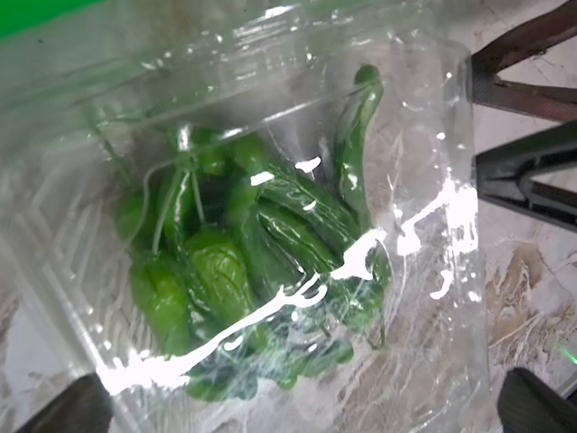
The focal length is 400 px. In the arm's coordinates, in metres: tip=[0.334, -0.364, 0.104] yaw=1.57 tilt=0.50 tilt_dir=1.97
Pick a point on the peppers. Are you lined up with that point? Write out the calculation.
Peppers: pixel (214, 265)
Where the gripper would land: (234, 266)
Error right in the picture ≈ -0.007 m
Error up in the picture ≈ 0.002 m
Picture right, in the arm's axes = (cos(yaw), sin(yaw)) = (cos(1.57), sin(1.57)) = (0.001, 1.000)
Picture up, in the arm's axes = (-sin(yaw), cos(yaw)) = (-1.000, 0.001)
Move = error right × picture right + error up × picture up = -0.007 × (0.001, 1.000) + 0.002 × (-1.000, 0.001) = (-0.002, -0.007) m
Target = tip + move = (0.334, -0.364) + (-0.002, -0.007) = (0.332, -0.371) m
Distance to move = √((-0.002)² + (-0.007)²) = 0.007 m
Lined up (within 0.02 m)? 0.007 < 0.02, so yes
